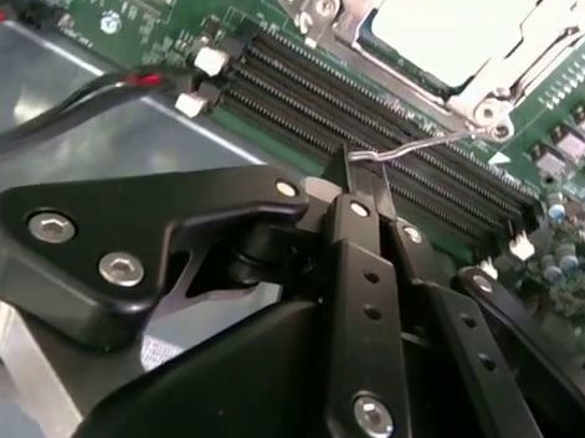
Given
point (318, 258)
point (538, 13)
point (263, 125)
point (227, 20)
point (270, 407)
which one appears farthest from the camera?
point (263, 125)

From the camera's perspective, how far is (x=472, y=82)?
166mm

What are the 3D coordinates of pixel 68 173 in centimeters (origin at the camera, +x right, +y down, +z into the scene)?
(-7.1, -1.5, 15.9)

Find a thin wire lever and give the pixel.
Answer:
[417, 145]

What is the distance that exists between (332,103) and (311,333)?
0.406 feet

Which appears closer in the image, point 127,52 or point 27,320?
point 27,320

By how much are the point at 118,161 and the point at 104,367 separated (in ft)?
0.371

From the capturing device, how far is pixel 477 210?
20.8cm

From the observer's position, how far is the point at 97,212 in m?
0.081

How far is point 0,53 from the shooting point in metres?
0.175

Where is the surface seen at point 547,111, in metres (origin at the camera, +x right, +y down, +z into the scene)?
(0.094, -0.040, 0.175)

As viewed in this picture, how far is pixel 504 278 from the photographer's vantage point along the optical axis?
0.234m

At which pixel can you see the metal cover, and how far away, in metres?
[349,1], 0.156 metres

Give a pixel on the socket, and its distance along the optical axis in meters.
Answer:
(482, 108), 0.172 meters

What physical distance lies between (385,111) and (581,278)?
129mm

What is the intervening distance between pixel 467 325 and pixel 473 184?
0.120m

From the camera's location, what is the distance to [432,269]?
0.370 ft

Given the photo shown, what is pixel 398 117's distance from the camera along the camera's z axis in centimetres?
18.7

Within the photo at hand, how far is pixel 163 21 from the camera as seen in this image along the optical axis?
0.592ft

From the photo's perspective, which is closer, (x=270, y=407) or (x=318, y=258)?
(x=270, y=407)
